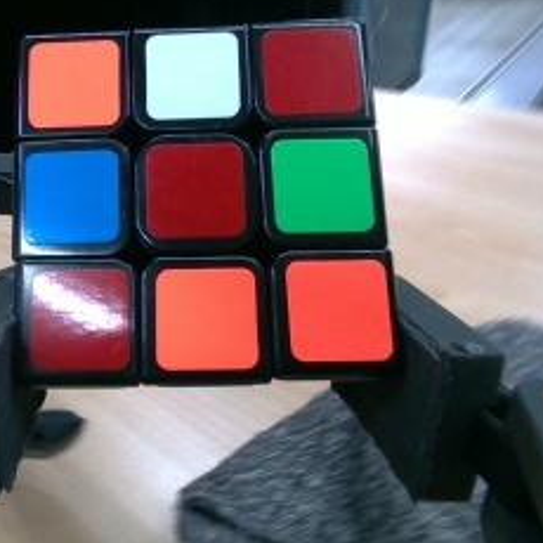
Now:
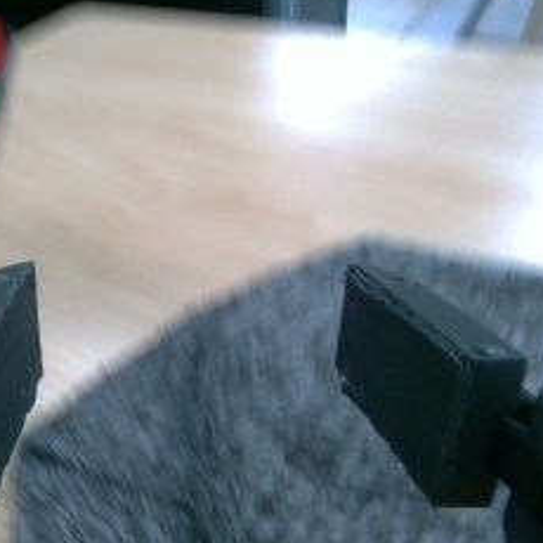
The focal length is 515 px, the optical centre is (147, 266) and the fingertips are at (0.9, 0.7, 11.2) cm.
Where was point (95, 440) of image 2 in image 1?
[257, 503]
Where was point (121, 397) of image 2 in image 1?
[280, 464]
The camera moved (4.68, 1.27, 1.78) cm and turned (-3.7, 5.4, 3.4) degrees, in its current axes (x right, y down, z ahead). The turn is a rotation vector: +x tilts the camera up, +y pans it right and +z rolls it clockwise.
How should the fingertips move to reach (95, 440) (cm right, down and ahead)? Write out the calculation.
Same point in image 1: (257, 503)
Lens distortion: small
With the camera's turn undone = (257, 503) rotated by (3.7, -5.4, -3.4) degrees = (217, 455)
Parallax in x = 217 − 95 = 122 px
Pixels from centre = 217 − 147 = 70 px
Depth = (focal length × move right − pixels from centre × move ahead) ÷ parallax = (515 × 4.68 − 70 × 1.78) ÷ 122 = (2410.2 − 124.6) ÷ 122 = 2285.6 ÷ 122 = 18.7 cm
Right of the camera = (x − centre x) × depth ÷ focal length = (95 − 147) × 18.7 ÷ 515 = -1.9 cm
Down from the camera = (y − centre y) × depth ÷ focal length = (440 − 266) × 18.7 ÷ 515 = 6.3 cm
Offset = (right, down, depth) − fingertips = (-1.9, 6.3, 18.7) − (0.9, 0.7, 11.2) = (-2.8, 5.6, 7.5) cm
Is that point where the fingertips would close? no
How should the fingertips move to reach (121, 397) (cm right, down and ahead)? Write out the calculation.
Same point in image 1: (280, 464)
Lens distortion: small
With the camera's turn undone = (280, 464) rotated by (3.7, -5.4, -3.4) degrees = (237, 417)
Parallax in x = 237 − 121 = 116 px
Pixels from centre = 237 − 147 = 90 px
Depth = (focal length × move right − pixels from centre × move ahead) ÷ parallax = (515 × 4.68 − 90 × 1.78) ÷ 116 = (2410.2 − 160.2) ÷ 116 = 2250 ÷ 116 = 19.4 cm
Right of the camera = (x − centre x) × depth ÷ focal length = (121 − 147) × 19.4 ÷ 515 = -1.0 cm
Down from the camera = (y − centre y) × depth ÷ focal length = (397 − 266) × 19.4 ÷ 515 = 4.9 cm
Offset = (right, down, depth) − fingertips = (-1.0, 4.9, 19.4) − (0.9, 0.7, 11.2) = (-1.9, 4.2, 8.2) cm
Is that point where the fingertips would close? no
